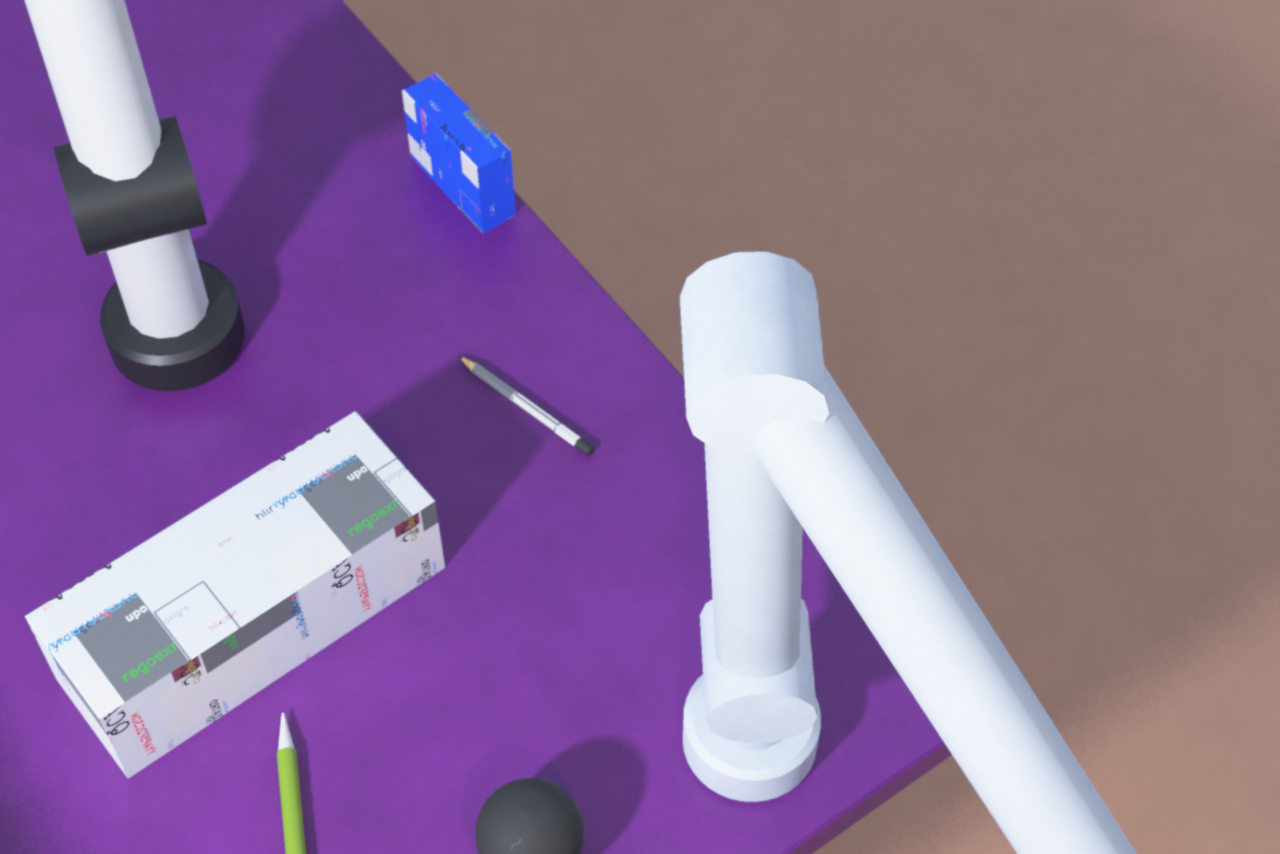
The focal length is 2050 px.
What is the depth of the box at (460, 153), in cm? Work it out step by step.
Physical span ≈ 10.4 cm
Endpoints: (402, 91), (514, 211)
Span in the image = √((514 - 402)² + (211 - 91)²) = 164 px
Depth = focal length × physical span / span in the image = 2050 × 10.4 / 164 = 130.0 cm
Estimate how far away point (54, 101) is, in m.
1.39
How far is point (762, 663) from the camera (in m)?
1.00
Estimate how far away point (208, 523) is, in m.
1.12
